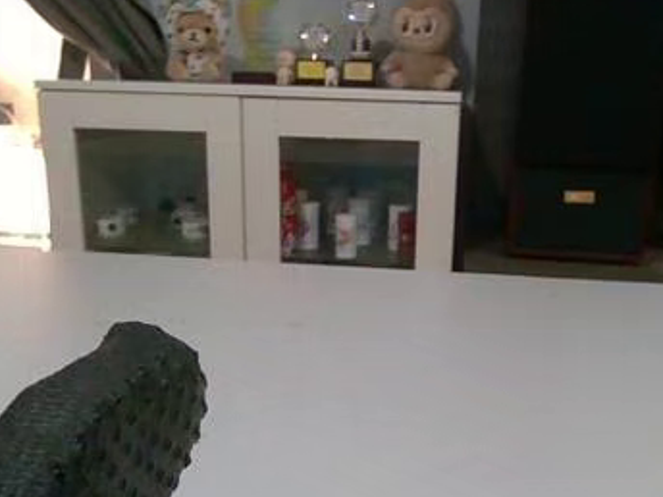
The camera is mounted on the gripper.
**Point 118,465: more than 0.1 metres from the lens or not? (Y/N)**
N

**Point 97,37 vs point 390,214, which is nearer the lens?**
Point 390,214

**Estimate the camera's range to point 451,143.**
1.20 metres

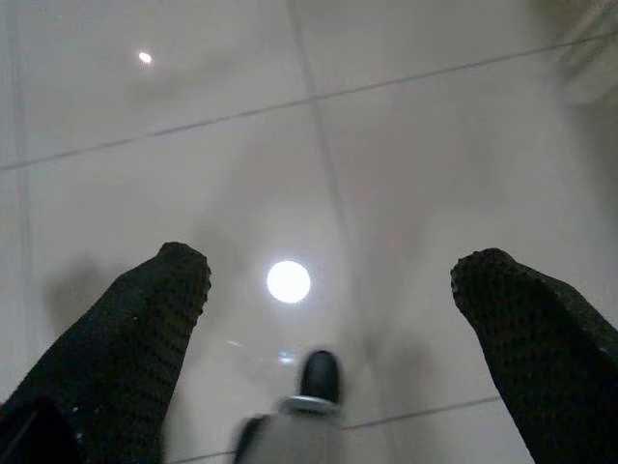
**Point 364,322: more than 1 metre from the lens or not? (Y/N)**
N

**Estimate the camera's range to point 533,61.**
0.80 metres

